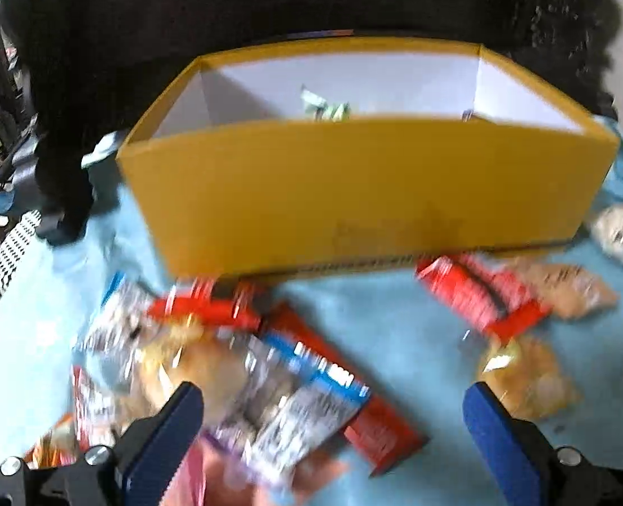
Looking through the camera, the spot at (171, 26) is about fourteen inches away.
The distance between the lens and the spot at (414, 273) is nine inches.
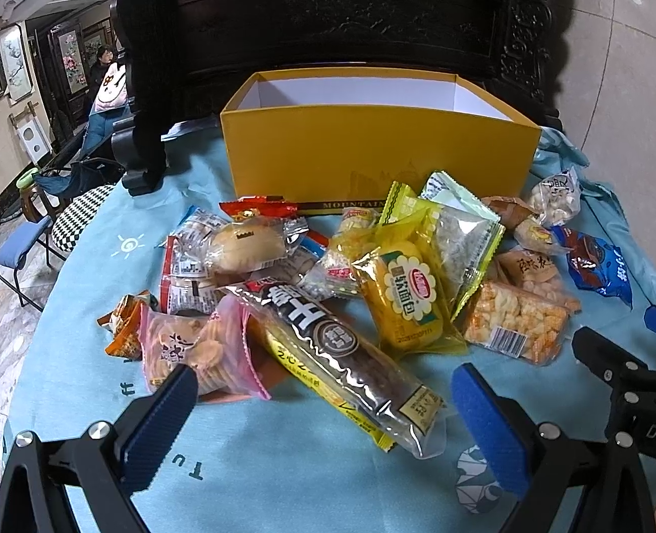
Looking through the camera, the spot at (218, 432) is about seven inches away.
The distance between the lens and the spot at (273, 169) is eleven inches.
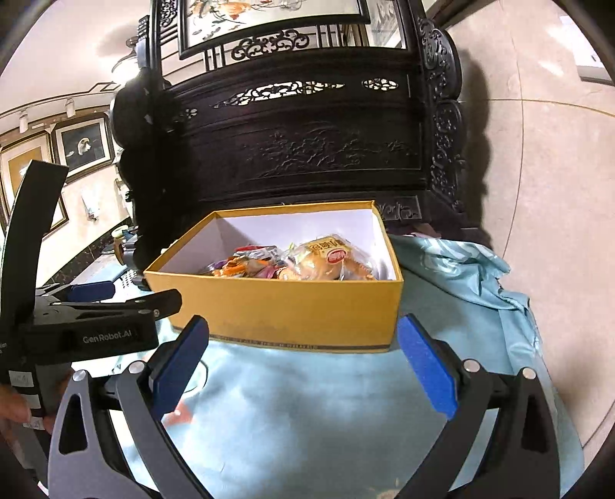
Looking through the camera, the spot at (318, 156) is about eighteen inches away.
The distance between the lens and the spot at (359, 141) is seventeen inches.
